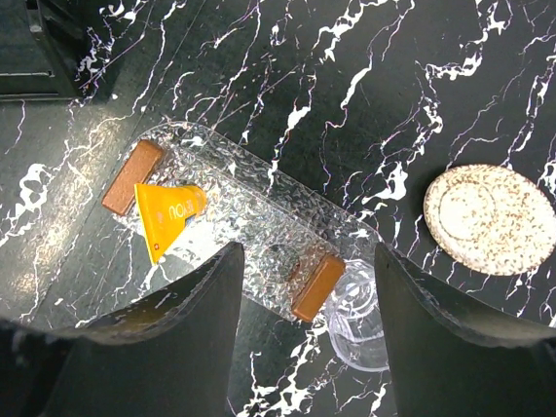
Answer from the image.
Operator: Is the gripper currently to the right of the speckled coaster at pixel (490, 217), so that it must move left? Format: JSON
Robot: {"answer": false}
Operator: How much further along its pointing direction must the tool tip go to reach the level of the orange-yellow toothpaste, in centimeters? Format: JSON
Robot: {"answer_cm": 6}
Operator: Would the gripper have to move left or right to meet the orange-yellow toothpaste? Format: JSON
Robot: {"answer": "left"}
